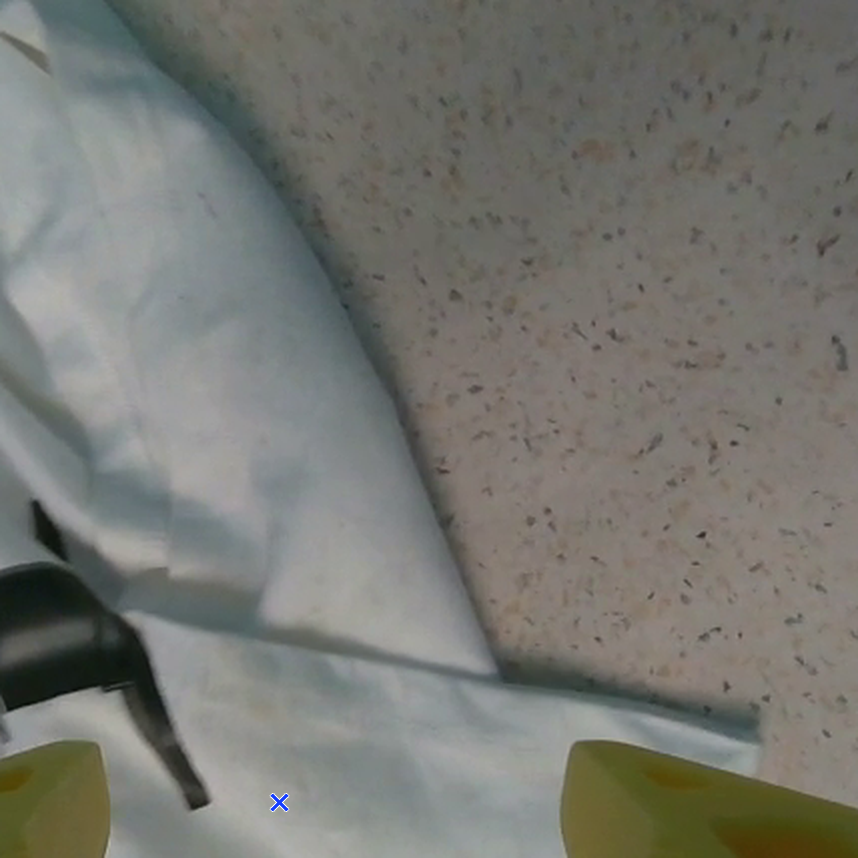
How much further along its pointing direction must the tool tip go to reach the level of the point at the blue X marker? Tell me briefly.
The point at the blue X marker is 94 mm ahead.
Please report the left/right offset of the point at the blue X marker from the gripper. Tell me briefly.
Roughly 14 mm to the left for the point at the blue X marker.
